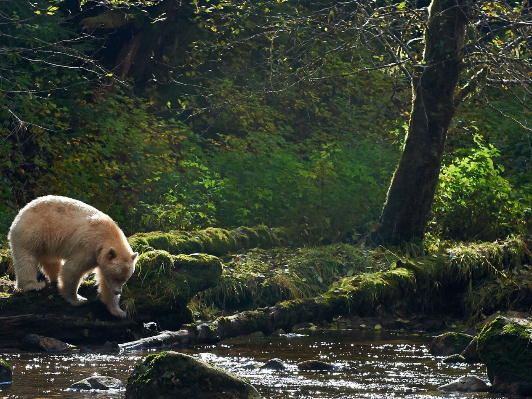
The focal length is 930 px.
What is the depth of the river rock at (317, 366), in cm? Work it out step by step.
Opposite edges: (297, 367), (336, 367)
True span ≈ 40.1 cm
Apparent span = 336 − 297 = 39 px
Distance from the camera = focal length × true span ÷ apparent span = 930 × 40.1 ÷ 39 = 956.2 cm
